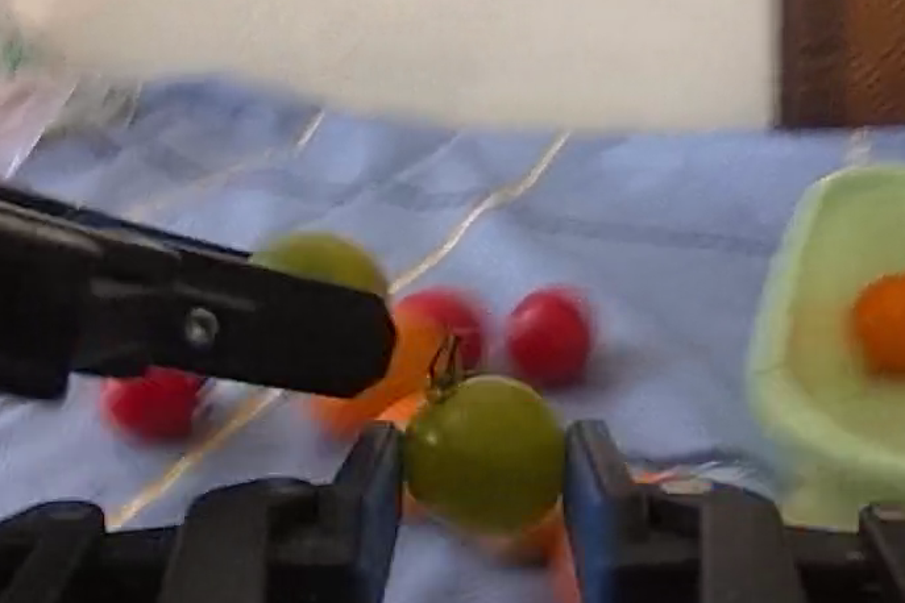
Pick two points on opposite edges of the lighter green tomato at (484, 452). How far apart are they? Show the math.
Physical span: about 2.4 cm
Endpoints: (479, 534), (489, 376)
Span in the image = sqrt((489 - 479)^2 + (534 - 376)^2) = 158 px
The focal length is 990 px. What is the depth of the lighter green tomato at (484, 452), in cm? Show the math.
Distance = focal length * physical span / span in the image = 990 * 2.4 / 158 = 15.0 cm
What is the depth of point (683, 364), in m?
0.287
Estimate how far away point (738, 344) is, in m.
0.301
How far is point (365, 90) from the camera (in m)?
0.570
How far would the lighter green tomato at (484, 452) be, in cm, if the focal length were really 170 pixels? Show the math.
Distance = focal length * physical span / span in the image = 170 * 2.4 / 158 = 2.6 cm
